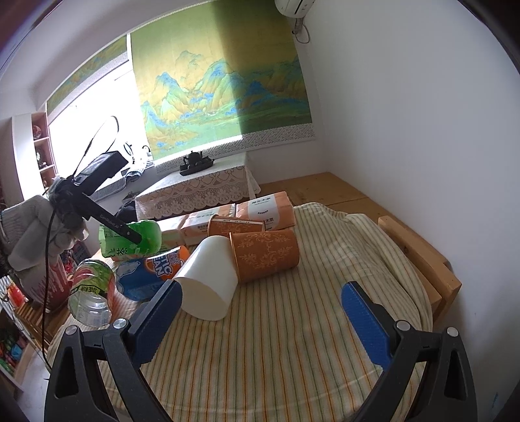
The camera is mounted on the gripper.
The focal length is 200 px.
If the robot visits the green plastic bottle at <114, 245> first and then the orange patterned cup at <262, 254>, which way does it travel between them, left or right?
right

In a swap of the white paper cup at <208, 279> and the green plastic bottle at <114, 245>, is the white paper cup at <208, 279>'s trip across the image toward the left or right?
left

